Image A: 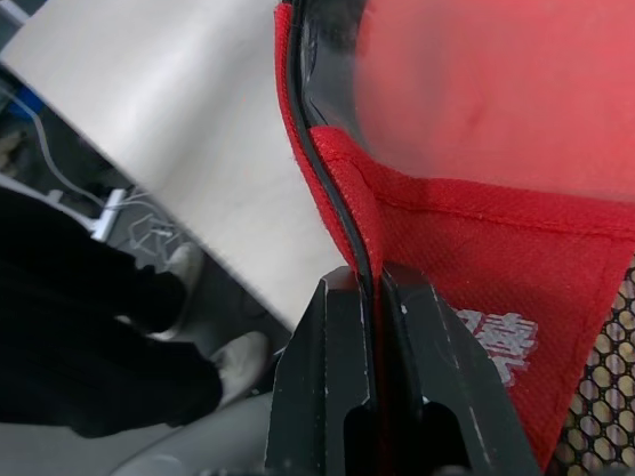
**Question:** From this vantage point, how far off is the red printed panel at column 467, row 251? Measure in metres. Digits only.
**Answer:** 0.110

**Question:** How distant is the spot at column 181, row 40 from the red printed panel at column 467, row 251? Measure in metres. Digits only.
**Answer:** 0.289

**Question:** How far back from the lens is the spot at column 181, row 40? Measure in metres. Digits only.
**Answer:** 0.320

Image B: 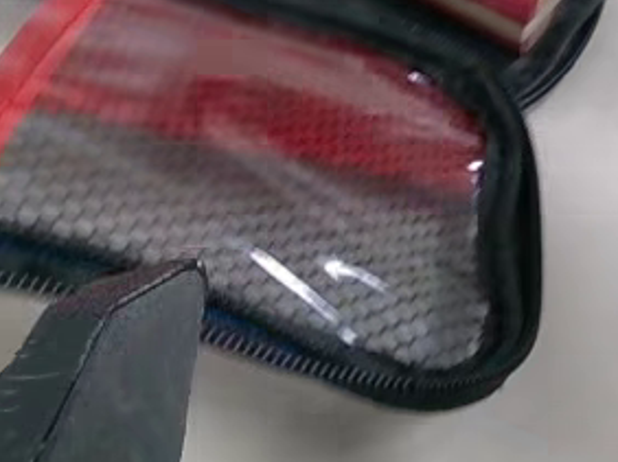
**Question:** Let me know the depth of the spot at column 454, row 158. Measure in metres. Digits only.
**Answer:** 0.219

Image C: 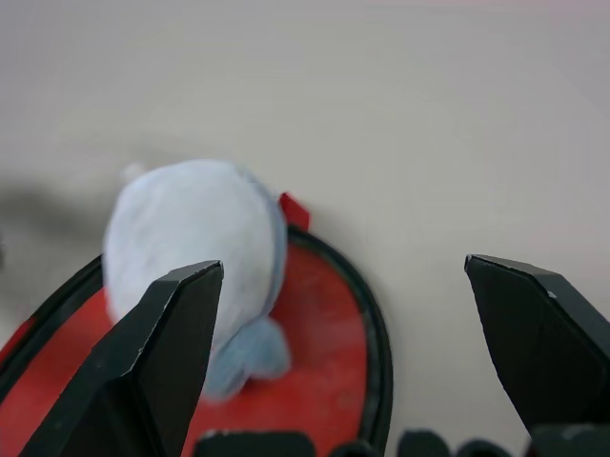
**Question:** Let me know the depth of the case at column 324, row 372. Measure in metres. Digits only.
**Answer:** 0.165

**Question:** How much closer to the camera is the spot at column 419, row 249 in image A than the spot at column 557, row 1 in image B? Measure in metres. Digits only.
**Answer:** 0.161

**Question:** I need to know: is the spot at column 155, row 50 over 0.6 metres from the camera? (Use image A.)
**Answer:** Nope

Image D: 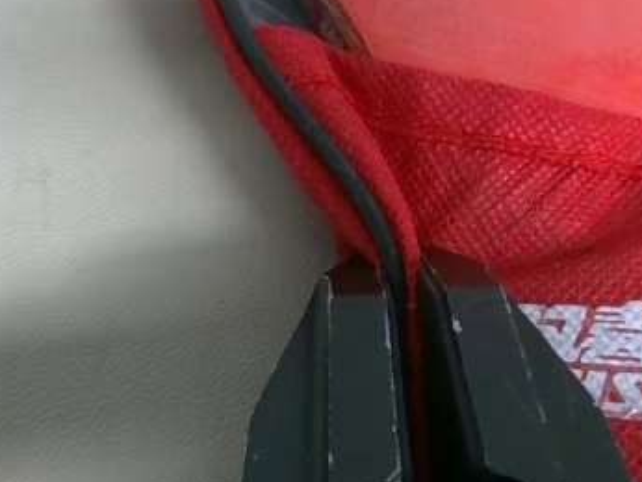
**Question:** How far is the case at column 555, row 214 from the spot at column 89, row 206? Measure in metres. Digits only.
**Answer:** 0.068

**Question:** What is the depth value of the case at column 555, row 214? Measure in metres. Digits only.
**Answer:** 0.105

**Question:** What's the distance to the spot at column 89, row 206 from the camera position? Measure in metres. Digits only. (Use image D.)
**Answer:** 0.109

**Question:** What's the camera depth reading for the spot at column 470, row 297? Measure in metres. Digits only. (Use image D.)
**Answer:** 0.080

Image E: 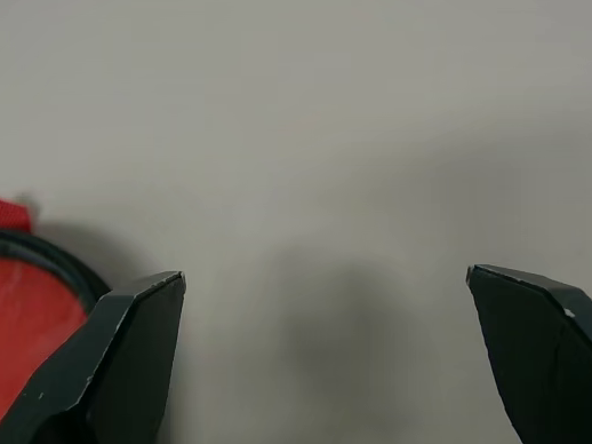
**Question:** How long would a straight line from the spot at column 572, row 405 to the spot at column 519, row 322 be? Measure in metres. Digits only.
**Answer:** 0.018

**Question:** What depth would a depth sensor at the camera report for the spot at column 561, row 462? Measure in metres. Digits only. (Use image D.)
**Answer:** 0.064

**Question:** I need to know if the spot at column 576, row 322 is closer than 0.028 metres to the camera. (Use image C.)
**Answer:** Nope

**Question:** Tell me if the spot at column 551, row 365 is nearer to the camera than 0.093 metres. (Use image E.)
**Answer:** Yep

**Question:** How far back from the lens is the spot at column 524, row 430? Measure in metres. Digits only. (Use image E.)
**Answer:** 0.081

